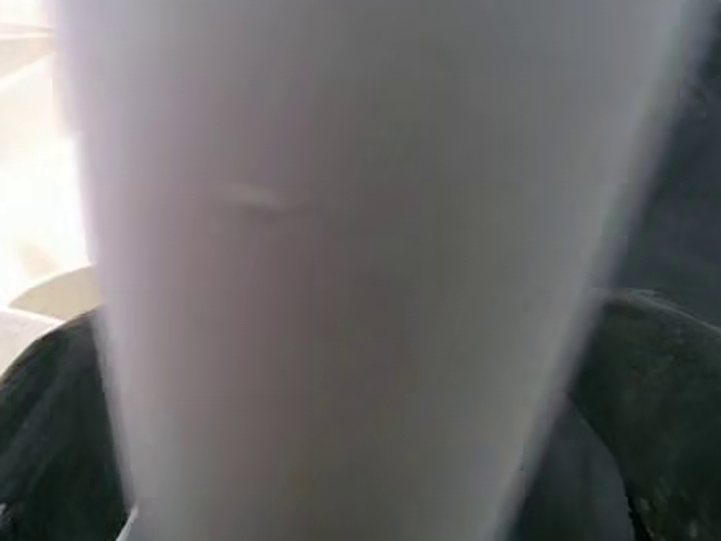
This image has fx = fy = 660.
The actual distance between the spot at 640,520 and the spot at 715,409 is close to two centimetres.
The spot at 640,520 is at a depth of eight centimetres.
In this image, the depth of the spot at 103,481 is roughly seven centimetres.
From the lens, the spot at 23,520 is about six centimetres away.
Along the camera's viewing axis, the spot at 715,409 is seven centimetres out.
Seen from the camera, the spot at 625,376 lies at a depth of eight centimetres.
